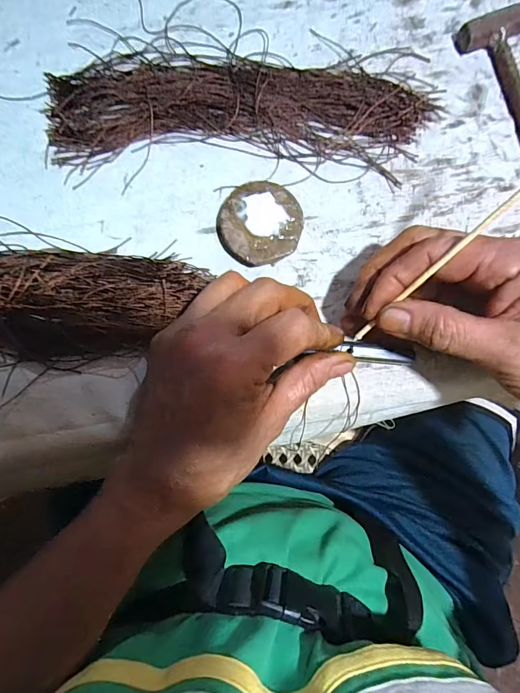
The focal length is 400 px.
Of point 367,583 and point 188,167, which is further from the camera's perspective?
point 367,583

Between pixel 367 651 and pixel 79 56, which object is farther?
pixel 79 56

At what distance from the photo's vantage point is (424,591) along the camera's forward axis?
0.350 metres

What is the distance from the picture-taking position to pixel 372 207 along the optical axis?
0.246 m

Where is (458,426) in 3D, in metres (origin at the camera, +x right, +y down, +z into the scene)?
(0.216, 0.087, 0.434)

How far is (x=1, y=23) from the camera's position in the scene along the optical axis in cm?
25.4

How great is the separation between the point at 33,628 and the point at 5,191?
0.810ft

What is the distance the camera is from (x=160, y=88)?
24.5 centimetres

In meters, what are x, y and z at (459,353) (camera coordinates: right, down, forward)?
(0.090, 0.003, 0.180)

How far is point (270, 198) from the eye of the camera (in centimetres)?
23.3

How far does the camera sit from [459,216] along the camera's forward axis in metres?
0.246

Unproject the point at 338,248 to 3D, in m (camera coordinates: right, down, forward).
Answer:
(0.048, -0.060, 0.243)

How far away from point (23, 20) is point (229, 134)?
15.4 centimetres

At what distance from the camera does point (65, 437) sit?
230 millimetres

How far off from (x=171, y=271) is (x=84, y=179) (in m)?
0.081

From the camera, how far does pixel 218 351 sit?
17.0cm

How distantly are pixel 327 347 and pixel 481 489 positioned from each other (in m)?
0.322

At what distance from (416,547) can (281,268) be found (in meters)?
0.306

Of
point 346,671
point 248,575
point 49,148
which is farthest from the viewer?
point 248,575

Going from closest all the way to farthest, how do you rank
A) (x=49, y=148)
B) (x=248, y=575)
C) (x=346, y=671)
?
(x=346, y=671) < (x=49, y=148) < (x=248, y=575)

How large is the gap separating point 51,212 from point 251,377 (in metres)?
0.170

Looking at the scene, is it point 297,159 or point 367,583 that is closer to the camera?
point 297,159

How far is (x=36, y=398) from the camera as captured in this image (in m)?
0.227
